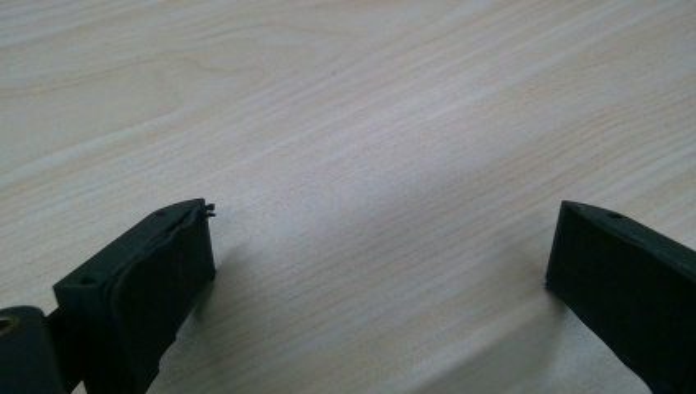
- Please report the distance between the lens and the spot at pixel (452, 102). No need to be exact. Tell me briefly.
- 124 millimeters from the camera.
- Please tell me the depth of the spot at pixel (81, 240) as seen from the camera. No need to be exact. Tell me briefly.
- Depth: 103 millimeters.
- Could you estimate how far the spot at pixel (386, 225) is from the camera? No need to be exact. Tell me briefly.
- I'd say 105 millimeters.
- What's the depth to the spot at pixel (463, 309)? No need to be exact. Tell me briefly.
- About 94 millimeters from the camera.
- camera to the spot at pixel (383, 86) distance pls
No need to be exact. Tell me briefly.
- It's 128 millimeters away.
